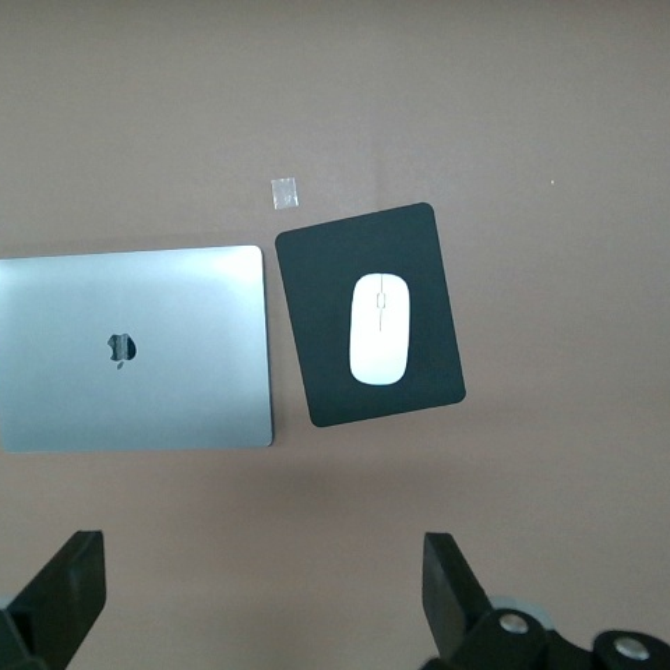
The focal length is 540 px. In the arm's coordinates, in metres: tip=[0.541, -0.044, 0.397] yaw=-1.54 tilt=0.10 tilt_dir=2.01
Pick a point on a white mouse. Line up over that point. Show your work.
White mouse: at (380, 310)
Going straight down, the gripper lands at: (324, 350)
Error right in the picture ≈ 0.057 m
Error up in the picture ≈ 0.042 m
Picture right, in the arm's axes = (cos(yaw), sin(yaw)) = (cos(-1.54), sin(-1.54)) = (0.031, -1.000)
Picture up, in the arm's axes = (-sin(yaw), cos(yaw)) = (1.000, 0.031)
Move = error right * picture right + error up * picture up = 0.057 * (0.031, -1.000) + 0.042 * (1.000, 0.031) = (0.044, -0.056) m
Target = tip + move = (0.541, -0.044) + (0.044, -0.056) = (0.585, -0.100) m
Distance to move = sqrt(0.044^2 + (-0.056)^2) = 0.071 m
Lined up before the move (within 0.02 m)? 0.071 >= 0.02, so no
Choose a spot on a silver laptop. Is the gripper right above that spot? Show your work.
Silver laptop: at (134, 349)
Going straight down, the gripper lands at: (324, 350)
Error right in the picture ≈ -0.199 m
Error up in the picture ≈ 0.005 m
Picture right, in the arm's axes = (cos(yaw), sin(yaw)) = (cos(-1.54), sin(-1.54)) = (0.031, -1.000)
Picture up, in the arm's axes = (-sin(yaw), cos(yaw)) = (1.000, 0.031)
Move = error right * picture right + error up * picture up = -0.199 * (0.031, -1.000) + 0.005 * (1.000, 0.031) = (-0.001, 0.199) m
Target = tip + move = (0.541, -0.044) + (-0.001, 0.199) = (0.540, 0.155) m
Distance to move = sqrt((-0.001)^2 + 0.199^2) = 0.199 m
Lined up (within 0.02 m)? 0.199 >= 0.02, so no
